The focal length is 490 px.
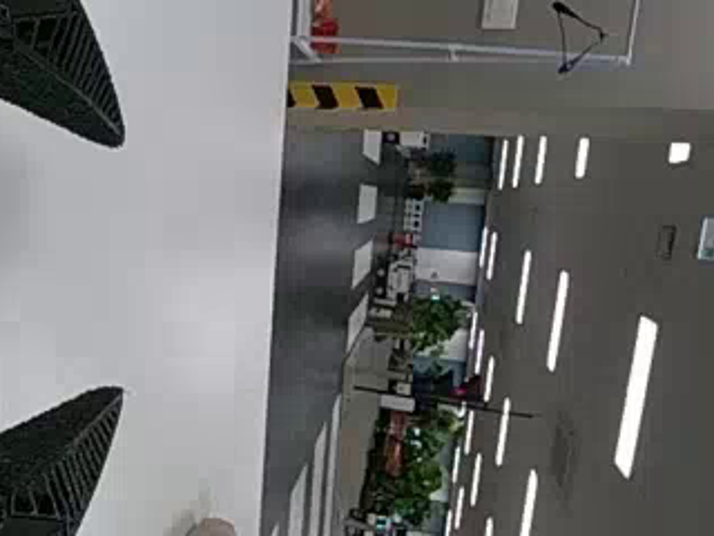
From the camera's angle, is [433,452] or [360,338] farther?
[433,452]

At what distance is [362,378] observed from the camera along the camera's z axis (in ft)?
26.397

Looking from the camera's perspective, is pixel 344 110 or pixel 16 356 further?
pixel 344 110

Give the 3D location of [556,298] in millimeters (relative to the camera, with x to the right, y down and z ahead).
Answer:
(2632, 399, 6651)

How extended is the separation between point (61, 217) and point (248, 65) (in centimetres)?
27.6

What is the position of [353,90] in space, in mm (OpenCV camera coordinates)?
(-17, -741, 2017)

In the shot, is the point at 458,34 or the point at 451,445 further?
the point at 451,445

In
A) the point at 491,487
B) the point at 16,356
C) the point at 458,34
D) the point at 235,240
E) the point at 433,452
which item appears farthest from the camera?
the point at 433,452

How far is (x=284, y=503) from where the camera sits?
170.39 inches

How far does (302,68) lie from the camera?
2.024 m

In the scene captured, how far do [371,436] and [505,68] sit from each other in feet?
30.854

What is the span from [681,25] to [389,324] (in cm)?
740.3

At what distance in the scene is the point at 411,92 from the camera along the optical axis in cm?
198.6

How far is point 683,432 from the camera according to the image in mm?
3244

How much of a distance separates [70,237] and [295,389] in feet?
14.023

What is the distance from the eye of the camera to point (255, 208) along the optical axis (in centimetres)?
51.4

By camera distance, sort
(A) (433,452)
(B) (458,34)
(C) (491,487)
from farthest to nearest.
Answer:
1. (A) (433,452)
2. (C) (491,487)
3. (B) (458,34)

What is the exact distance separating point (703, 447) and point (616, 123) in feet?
6.923

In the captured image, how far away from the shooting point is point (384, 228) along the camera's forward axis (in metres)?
10.002

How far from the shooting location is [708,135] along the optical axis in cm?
226.1

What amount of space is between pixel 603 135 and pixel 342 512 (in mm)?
7155

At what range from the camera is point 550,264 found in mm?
7154

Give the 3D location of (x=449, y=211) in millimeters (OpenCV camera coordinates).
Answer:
(2464, -1538, 13303)
